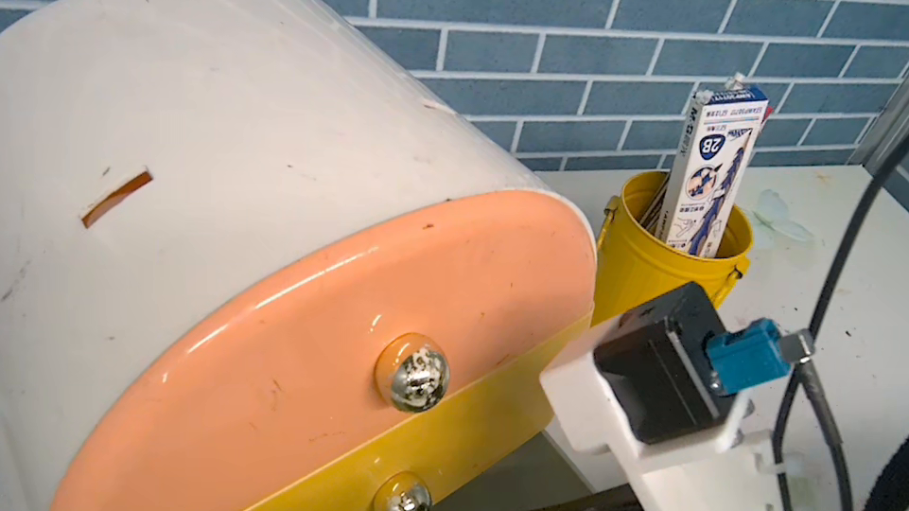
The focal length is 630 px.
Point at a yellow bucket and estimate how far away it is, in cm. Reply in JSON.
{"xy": [642, 266], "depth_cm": 45.1}
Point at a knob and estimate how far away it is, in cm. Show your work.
Position in the image: (409, 368)
Opposite edges: (384, 349), (441, 397)
Size in pixels = sqrt((441 - 384)^2 + (397 - 349)^2) = 75 px
Real size: about 2.3 cm
Distance = focal length * real size / size in pixels = 630 * 2.3 / 75 = 19.3 cm
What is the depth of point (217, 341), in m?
0.16
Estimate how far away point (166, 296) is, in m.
0.17
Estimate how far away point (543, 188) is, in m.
0.21
